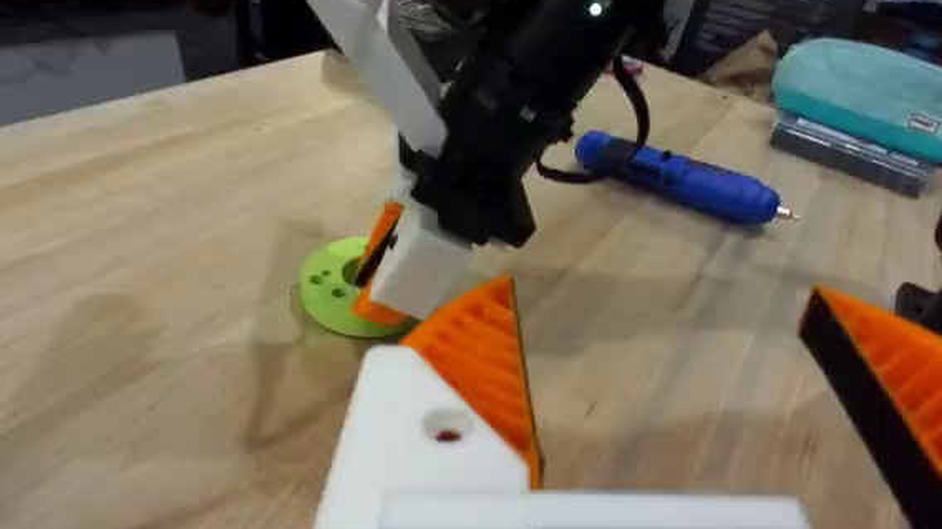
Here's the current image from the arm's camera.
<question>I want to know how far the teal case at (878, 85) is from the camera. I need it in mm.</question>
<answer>740 millimeters.</answer>
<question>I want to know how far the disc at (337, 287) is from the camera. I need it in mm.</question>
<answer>386 millimeters.</answer>
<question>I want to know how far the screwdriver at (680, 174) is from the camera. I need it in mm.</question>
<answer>584 millimeters.</answer>
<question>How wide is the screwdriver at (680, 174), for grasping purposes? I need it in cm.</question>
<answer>4.4 centimeters.</answer>
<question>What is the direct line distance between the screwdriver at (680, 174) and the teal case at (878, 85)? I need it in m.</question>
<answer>0.350 meters.</answer>
